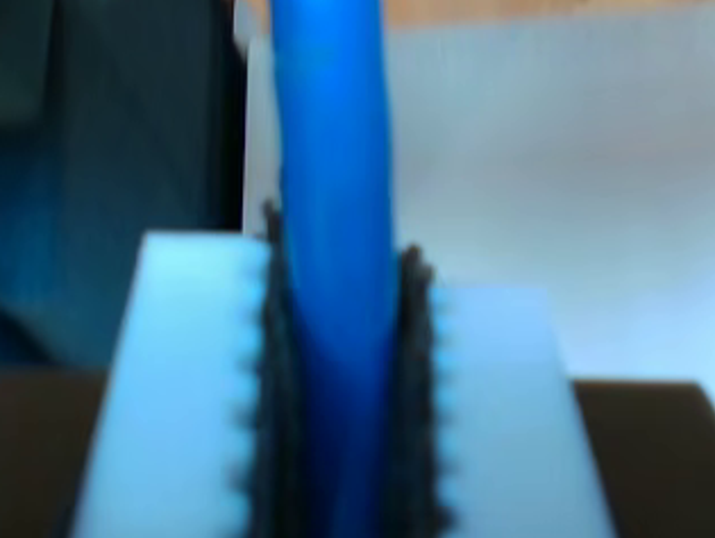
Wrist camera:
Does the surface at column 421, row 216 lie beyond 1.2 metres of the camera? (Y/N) Y
